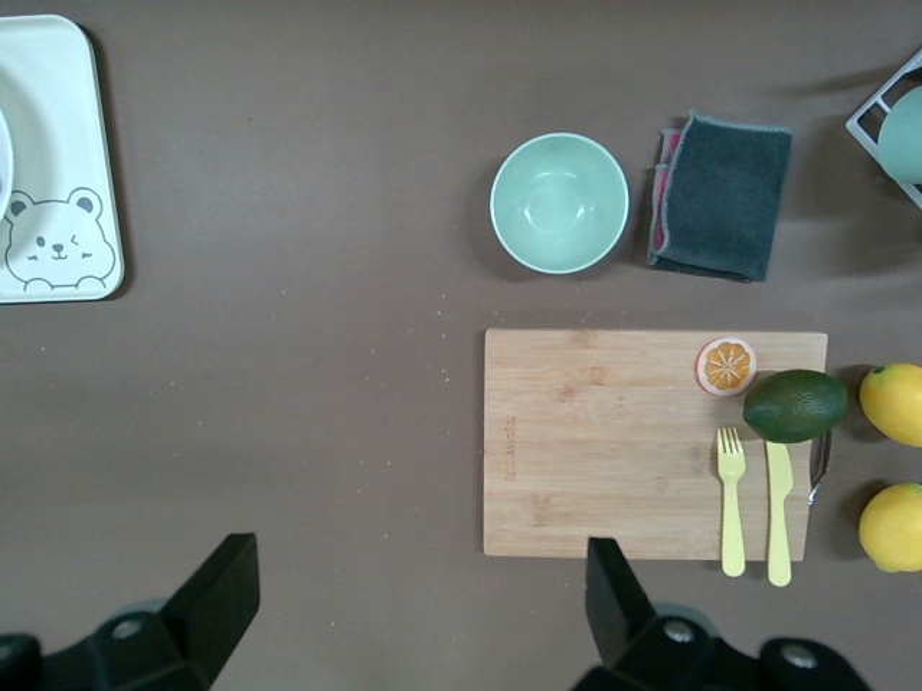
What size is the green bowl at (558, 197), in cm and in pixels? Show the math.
True span ≈ 12.1 cm
Opposite edges: (559, 133), (559, 272)
Span in the image = 272 - 133 = 139 px
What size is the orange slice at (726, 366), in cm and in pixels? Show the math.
True span ≈ 5.6 cm
Opposite edges: (696, 366), (755, 366)
Span in the image = 755 - 696 = 59 px
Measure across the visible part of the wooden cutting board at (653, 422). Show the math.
True span ≈ 23.6 cm
Opposite edges: (652, 557), (655, 331)
Span in the image = √((655 - 652)² + (557 - 331)²) = 226 px
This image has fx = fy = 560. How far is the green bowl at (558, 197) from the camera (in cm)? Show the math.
Distance = focal length · true span / span in the image = 560 · 12.1 / 139 = 48.7 cm
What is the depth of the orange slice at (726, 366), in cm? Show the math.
Distance = focal length · true span / span in the image = 560 · 5.6 / 59 = 53.2 cm
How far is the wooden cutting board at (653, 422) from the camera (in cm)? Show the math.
Distance = focal length · true span / span in the image = 560 · 23.6 / 226 = 58.5 cm
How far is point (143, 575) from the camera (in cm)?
61.9
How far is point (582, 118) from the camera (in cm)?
52.5
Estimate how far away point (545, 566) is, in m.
0.598
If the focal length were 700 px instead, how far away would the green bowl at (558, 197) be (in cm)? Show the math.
Distance = focal length · true span / span in the image = 700 · 12.1 / 139 = 60.9 cm
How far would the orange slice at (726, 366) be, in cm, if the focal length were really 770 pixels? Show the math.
Distance = focal length · true span / span in the image = 770 · 5.6 / 59 = 73.1 cm
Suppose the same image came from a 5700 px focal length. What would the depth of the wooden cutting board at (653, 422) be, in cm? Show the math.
Distance = focal length · true span / span in the image = 5700 · 23.6 / 226 = 595.2 cm
